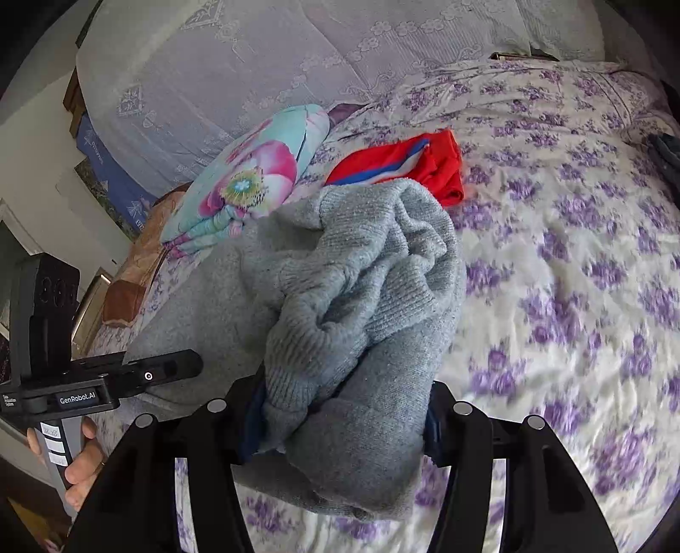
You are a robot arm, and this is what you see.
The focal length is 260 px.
Check which of the spot at pixel (x=425, y=380) and the spot at pixel (x=544, y=300) is farther from the camera. Answer: spot at pixel (x=544, y=300)
How far is the spot at pixel (x=425, y=380) from the spot at pixel (x=229, y=316) (inches)? Round it. Number only. Answer: 4
Distance of the spot at pixel (x=459, y=347) from the lens (inches)? Round it. Number only. Answer: 8
Give the depth of the spot at pixel (x=229, y=316) relative to the camera. Answer in inches. Round it. Number only. Answer: 6
Ranking the spot at pixel (x=497, y=472) and the spot at pixel (x=262, y=129) by distance from the camera, which comes out farther? Answer: spot at pixel (x=262, y=129)
Work out how far the spot at pixel (x=262, y=129) is from the spot at pixel (x=459, y=347). Answer in inches. Round it. Number only. Answer: 26
